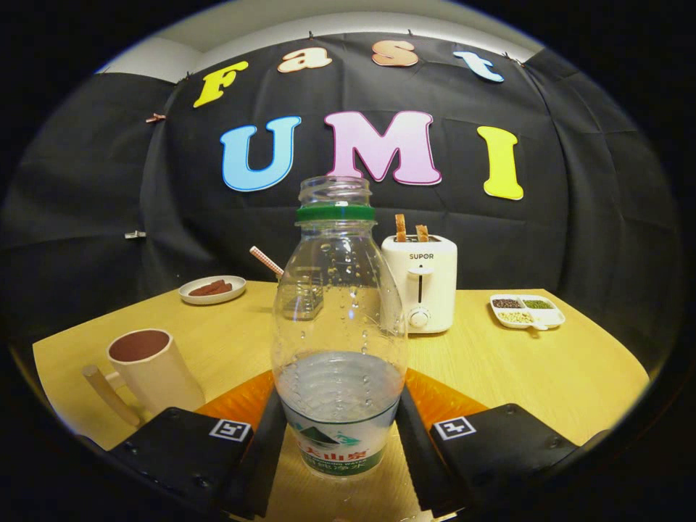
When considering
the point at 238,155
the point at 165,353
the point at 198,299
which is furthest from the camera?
the point at 238,155

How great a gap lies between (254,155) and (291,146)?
144 mm

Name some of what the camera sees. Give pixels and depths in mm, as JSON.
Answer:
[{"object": "uncapped bottle", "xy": [340, 326], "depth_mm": 89}, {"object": "wooden table", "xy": [523, 370], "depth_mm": 216}]

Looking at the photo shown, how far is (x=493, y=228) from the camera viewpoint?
605mm

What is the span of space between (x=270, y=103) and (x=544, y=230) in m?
1.079

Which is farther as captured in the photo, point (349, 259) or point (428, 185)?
point (428, 185)

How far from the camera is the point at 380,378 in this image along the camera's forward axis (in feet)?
0.292

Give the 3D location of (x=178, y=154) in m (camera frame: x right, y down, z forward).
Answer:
(-0.759, -0.570, 0.763)

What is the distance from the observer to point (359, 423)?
0.083 metres

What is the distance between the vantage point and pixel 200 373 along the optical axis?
0.243 m

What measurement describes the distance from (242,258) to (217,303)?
28.6 centimetres

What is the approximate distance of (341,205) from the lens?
96mm

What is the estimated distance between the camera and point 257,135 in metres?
0.686

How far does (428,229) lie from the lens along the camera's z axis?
2.085ft

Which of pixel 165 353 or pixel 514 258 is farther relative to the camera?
pixel 514 258

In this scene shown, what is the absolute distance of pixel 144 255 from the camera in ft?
2.689

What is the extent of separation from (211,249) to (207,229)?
9.4cm

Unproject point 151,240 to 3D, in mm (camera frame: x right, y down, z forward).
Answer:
(-916, -125, 829)
